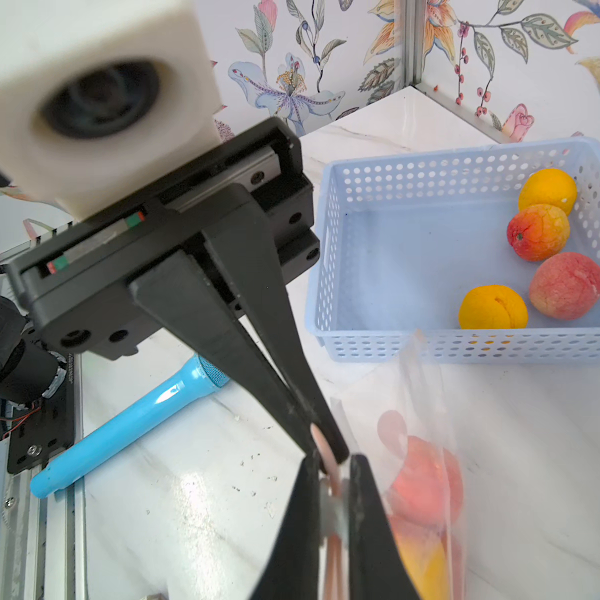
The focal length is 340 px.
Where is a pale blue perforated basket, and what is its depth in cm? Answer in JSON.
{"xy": [589, 343], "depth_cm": 30.6}
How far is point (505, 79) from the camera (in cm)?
55.2
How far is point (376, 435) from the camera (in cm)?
33.5
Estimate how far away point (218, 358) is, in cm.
9.3
